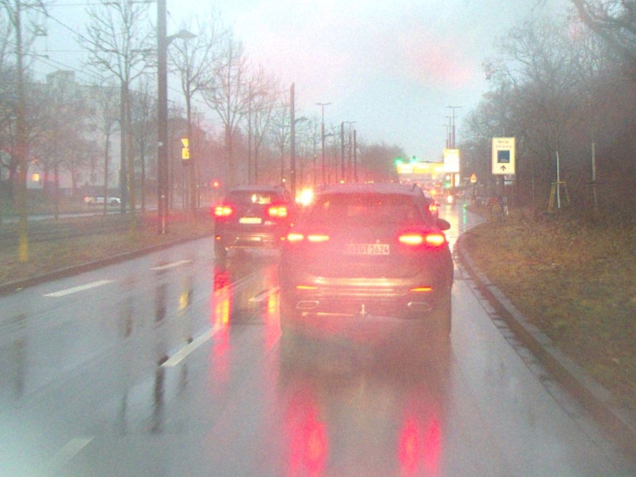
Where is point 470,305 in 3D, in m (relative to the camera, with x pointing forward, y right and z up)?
(10.85, 1.49, -0.63)

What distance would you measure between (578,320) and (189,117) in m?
35.6

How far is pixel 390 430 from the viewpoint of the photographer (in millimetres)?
10840

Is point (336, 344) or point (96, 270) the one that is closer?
point (336, 344)

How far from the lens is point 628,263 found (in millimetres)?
19705

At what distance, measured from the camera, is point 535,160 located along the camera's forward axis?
175 feet

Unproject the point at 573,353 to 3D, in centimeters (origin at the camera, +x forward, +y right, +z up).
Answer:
(986, 228, -98)

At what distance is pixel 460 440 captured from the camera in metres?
10.8

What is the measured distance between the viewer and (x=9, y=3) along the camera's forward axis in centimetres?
2125

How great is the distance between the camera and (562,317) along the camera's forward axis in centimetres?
1291

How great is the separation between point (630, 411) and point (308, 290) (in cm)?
432

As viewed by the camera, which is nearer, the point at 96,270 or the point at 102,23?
the point at 96,270

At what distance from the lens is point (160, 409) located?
7947 millimetres

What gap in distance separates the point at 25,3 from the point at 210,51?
83.5ft

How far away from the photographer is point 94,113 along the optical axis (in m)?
70.6

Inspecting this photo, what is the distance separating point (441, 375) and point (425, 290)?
0.80m

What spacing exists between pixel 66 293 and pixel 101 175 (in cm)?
3003

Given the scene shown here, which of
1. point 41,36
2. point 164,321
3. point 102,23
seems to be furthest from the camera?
point 164,321

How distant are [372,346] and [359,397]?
0.49 meters

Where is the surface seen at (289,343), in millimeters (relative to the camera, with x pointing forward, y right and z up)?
(10987, -278, -986)

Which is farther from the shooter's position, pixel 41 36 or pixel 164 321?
pixel 164 321

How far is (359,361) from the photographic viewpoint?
11.0m

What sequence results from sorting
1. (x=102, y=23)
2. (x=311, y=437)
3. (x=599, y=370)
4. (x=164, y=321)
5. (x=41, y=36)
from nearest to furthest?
(x=599, y=370), (x=311, y=437), (x=41, y=36), (x=102, y=23), (x=164, y=321)
